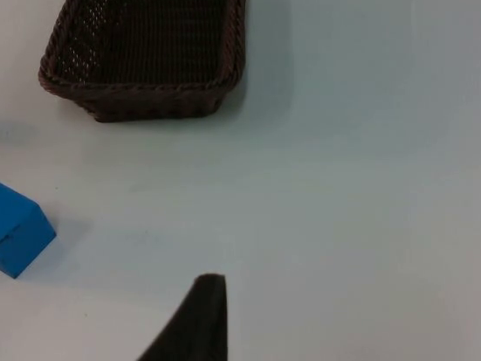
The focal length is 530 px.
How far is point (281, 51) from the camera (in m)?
0.622
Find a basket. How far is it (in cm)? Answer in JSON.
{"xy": [147, 42], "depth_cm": 64.2}
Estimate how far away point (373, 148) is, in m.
0.518
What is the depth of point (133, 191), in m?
0.498
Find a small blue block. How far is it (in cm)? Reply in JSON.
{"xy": [11, 230], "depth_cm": 42.0}
